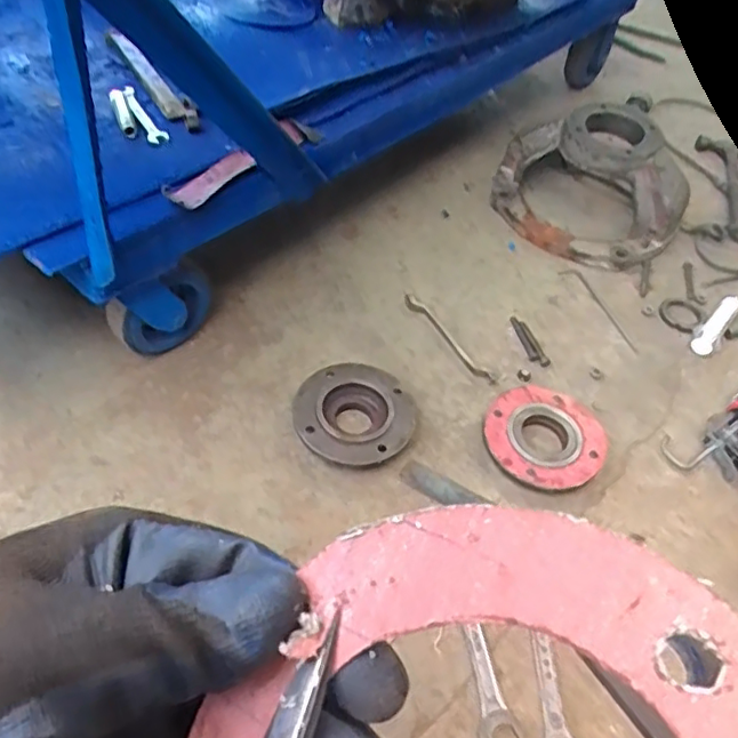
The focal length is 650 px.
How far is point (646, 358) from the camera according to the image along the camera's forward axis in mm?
1000

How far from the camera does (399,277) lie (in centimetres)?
109.0

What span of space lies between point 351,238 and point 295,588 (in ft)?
3.271

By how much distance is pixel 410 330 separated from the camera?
991mm

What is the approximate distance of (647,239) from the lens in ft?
3.669

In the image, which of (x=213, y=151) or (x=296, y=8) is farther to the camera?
(x=296, y=8)

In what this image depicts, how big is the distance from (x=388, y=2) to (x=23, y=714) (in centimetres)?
124.8

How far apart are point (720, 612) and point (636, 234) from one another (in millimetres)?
1088

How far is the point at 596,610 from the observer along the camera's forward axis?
153mm

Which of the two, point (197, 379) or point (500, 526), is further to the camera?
point (197, 379)

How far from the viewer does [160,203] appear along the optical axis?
31.57 inches

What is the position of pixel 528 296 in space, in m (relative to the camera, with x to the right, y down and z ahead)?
(0.264, -0.120, 1.080)

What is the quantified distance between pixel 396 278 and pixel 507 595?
3.116 feet

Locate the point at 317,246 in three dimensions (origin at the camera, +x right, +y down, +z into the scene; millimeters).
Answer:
(-87, -206, 1096)

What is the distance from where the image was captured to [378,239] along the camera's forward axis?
113.3 cm

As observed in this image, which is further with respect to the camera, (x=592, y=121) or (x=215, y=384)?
(x=592, y=121)

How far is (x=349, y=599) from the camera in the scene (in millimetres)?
170

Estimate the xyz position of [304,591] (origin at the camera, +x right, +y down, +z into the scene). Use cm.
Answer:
(-1.7, 5.8, 17.1)

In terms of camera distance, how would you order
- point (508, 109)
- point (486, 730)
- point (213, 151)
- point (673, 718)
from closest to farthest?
point (673, 718)
point (486, 730)
point (213, 151)
point (508, 109)

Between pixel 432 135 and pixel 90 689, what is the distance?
53.28 inches

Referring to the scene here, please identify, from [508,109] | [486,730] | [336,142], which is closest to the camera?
[486,730]

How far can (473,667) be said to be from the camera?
671 mm

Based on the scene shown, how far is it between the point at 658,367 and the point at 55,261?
2.739ft
